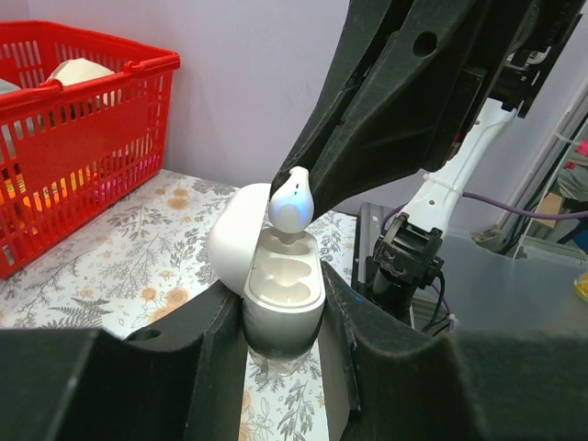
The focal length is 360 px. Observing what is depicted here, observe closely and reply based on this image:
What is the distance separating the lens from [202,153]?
797 millimetres

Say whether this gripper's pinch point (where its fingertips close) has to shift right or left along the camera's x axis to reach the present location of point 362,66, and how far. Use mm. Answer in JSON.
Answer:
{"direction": "right", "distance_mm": 32}

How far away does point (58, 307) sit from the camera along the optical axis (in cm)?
45.7

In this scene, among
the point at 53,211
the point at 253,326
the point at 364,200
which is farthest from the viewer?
the point at 364,200

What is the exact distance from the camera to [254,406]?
396 millimetres

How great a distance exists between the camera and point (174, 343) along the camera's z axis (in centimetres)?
6.6

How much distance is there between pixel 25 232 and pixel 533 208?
0.854 meters

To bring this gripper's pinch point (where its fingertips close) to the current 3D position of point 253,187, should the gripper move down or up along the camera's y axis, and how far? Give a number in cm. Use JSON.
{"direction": "up", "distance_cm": 3.0}

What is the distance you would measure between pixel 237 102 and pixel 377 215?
1.213 ft

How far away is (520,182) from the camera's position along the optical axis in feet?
2.293

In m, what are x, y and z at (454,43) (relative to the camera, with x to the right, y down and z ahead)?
(0.064, -0.069, 0.136)

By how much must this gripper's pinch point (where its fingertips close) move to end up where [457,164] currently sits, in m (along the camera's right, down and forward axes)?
(0.219, -0.093, 0.310)

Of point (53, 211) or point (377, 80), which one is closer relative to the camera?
point (377, 80)

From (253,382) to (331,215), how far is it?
15.99 inches

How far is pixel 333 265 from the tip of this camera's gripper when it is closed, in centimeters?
47.8

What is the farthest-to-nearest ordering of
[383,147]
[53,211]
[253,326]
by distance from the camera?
[53,211]
[383,147]
[253,326]

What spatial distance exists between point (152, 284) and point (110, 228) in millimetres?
153

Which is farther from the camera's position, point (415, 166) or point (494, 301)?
point (494, 301)

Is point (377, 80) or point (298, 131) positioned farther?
point (298, 131)

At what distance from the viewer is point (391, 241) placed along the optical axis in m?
0.476

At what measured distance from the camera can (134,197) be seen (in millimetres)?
684

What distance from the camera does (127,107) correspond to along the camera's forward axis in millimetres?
576

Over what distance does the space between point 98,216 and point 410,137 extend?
0.596 meters

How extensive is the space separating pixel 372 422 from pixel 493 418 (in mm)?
36

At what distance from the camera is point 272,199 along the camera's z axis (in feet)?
0.412

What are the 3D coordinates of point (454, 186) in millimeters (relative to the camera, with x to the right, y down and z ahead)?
(216, -47, 461)

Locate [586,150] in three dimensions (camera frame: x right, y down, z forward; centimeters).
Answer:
(99.9, -24.5, 118.7)
